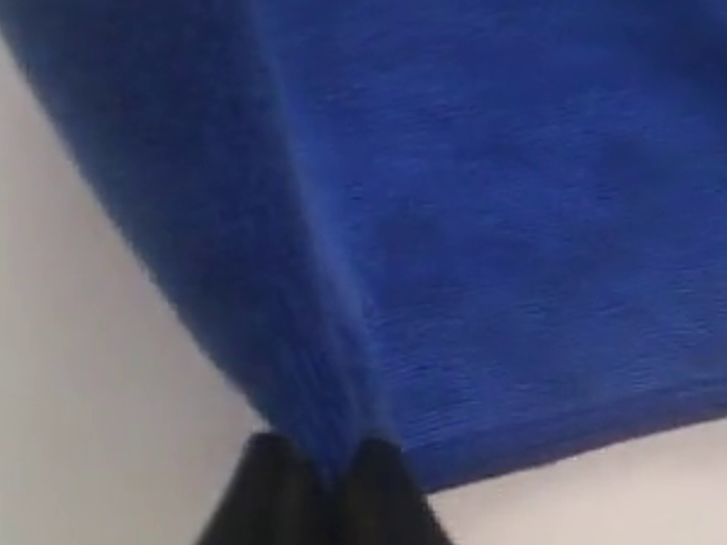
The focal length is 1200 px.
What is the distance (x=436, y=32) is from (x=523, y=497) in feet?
0.304

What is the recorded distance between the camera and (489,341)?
22.3 cm

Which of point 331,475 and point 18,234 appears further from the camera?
point 18,234

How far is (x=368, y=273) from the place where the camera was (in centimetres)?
21.5

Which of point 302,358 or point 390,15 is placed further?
point 390,15

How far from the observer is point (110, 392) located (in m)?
0.211

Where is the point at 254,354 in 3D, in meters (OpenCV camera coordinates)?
(-0.012, 0.009, 0.131)

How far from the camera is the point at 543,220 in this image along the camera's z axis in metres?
0.226

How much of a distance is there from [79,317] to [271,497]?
110mm

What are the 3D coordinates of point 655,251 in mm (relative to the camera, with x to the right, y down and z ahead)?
(56, -4, 234)

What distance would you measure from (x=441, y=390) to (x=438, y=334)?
0.034 ft

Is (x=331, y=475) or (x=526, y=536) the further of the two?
(x=526, y=536)

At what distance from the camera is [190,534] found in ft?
0.716

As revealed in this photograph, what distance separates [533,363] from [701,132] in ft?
0.189

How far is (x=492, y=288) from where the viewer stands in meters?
0.223

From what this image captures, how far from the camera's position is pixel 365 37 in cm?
21.7

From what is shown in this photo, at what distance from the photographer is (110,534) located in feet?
0.699

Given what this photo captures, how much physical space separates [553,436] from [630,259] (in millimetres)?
37

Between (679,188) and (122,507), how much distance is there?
0.122 meters

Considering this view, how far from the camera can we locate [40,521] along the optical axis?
0.209 meters

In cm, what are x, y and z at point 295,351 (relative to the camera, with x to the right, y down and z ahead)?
(-0.7, 0.9, 13.1)
